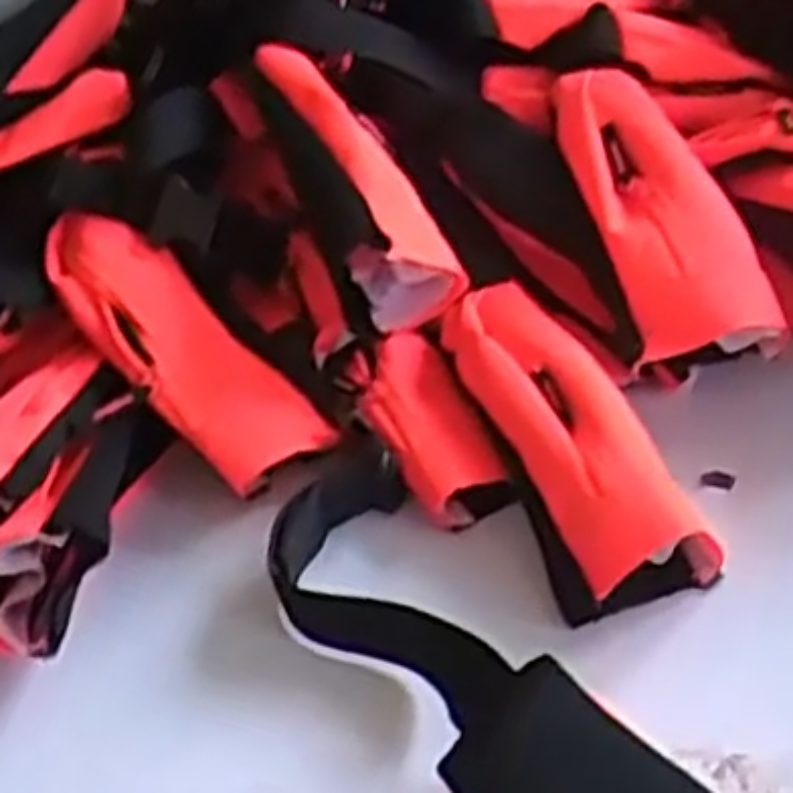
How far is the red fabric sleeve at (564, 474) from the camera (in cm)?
74.9
